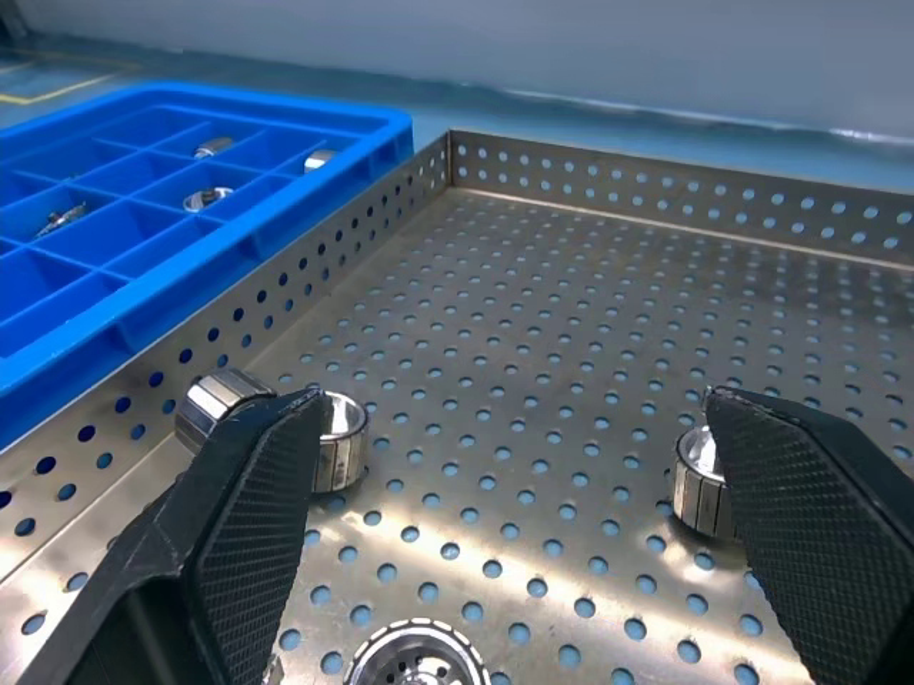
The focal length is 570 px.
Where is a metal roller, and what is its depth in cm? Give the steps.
Position in the image: (416, 661)
Opposite edges: (357, 652), (476, 652)
Apparent span = 476 - 357 = 119 px
True span ≈ 3.9 cm
Depth = focal length × true span / apparent span = 570 × 3.9 / 119 = 18.7 cm
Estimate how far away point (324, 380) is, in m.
0.306
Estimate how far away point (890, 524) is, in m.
0.061
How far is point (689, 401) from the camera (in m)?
0.292
